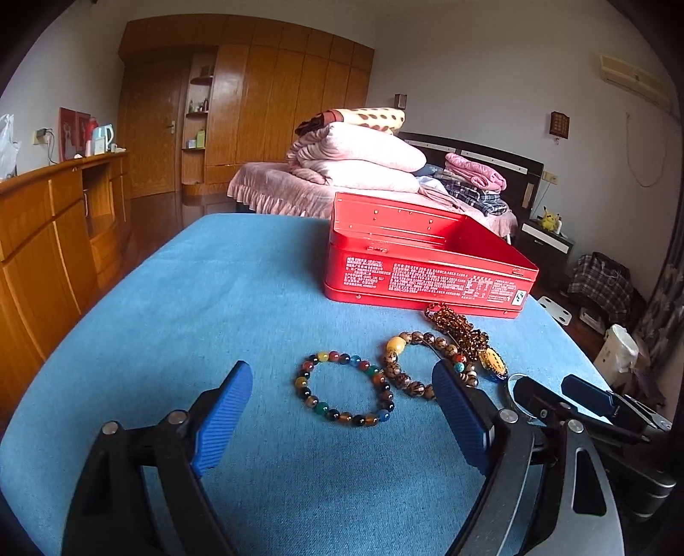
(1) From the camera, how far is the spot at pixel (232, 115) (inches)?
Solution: about 99.4 inches
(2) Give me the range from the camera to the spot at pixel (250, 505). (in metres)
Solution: about 0.092 metres
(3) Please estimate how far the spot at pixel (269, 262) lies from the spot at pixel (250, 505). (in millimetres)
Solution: about 267 millimetres
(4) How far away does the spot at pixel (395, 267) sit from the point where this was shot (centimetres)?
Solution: about 24.2 centimetres
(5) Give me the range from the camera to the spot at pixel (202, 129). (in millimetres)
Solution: about 2550 millimetres
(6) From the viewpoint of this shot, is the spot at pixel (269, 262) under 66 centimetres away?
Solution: yes
